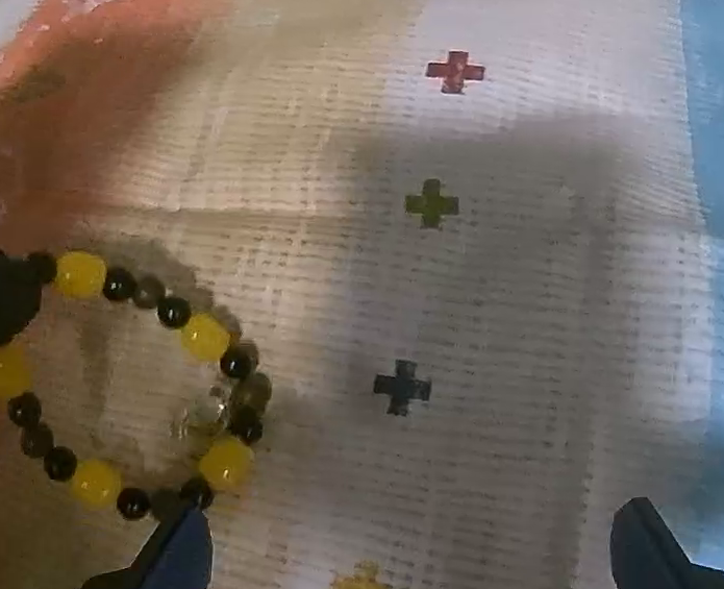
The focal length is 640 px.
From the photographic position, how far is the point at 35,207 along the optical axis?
0.223 meters

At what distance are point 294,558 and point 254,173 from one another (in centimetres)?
12.2

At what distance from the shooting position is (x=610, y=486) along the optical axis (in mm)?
149

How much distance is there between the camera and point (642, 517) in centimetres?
10.0

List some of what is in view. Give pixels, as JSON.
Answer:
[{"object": "bracelet", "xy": [205, 414]}]

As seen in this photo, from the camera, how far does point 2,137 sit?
24.3 centimetres

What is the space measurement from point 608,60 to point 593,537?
0.162 metres

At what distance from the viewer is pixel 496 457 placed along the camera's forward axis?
6.27 inches

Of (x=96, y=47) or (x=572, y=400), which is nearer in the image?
(x=572, y=400)

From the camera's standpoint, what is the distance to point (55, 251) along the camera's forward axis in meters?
0.213

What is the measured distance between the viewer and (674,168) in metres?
0.184

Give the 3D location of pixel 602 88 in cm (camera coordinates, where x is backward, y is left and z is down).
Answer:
(-20.3, -8.1, -7.3)

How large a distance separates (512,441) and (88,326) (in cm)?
13.7

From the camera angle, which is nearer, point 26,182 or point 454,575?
point 454,575

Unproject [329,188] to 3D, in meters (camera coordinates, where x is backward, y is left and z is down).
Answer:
(-0.202, 0.010, -0.034)

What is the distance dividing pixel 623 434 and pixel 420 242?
80 mm

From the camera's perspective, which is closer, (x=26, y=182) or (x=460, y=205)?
(x=460, y=205)

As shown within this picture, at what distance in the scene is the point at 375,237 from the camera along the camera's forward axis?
7.57 inches
